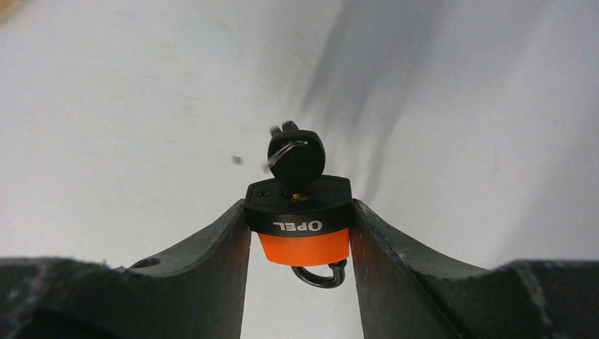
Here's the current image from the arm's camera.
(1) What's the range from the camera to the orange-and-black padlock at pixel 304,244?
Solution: 12.9 centimeters
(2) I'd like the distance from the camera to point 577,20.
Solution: 16.6 centimeters
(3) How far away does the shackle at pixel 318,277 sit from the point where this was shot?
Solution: 17.1 centimeters
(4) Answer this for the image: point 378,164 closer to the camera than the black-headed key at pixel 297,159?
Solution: No
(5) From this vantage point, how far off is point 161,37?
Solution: 19.2 centimeters
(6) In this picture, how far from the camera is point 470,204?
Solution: 19.7 centimeters
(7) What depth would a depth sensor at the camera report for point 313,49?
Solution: 18.4 centimeters
